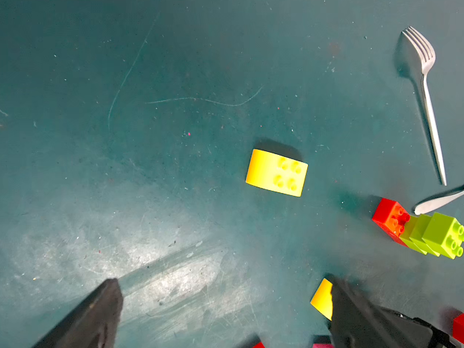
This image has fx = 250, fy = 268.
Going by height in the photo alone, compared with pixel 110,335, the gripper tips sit higher.
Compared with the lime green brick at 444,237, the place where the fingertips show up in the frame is lower.
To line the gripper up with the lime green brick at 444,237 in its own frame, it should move 22 centimeters right and 10 centimeters down.
